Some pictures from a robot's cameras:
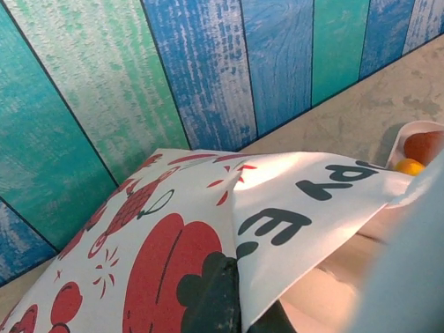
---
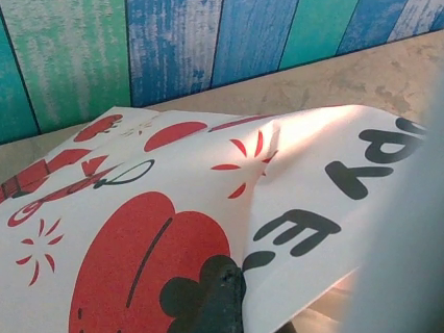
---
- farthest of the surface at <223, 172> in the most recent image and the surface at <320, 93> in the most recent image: The surface at <320, 93> in the most recent image
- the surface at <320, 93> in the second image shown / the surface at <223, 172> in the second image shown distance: 37.4 cm
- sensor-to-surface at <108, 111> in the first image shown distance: 33.4 cm
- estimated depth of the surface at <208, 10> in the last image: 38.7 cm
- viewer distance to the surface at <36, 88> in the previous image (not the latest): 28.8 cm
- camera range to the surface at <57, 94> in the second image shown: 38.4 cm
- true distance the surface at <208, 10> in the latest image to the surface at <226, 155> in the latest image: 29.3 cm
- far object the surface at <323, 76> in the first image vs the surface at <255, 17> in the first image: The surface at <323, 76> in the first image
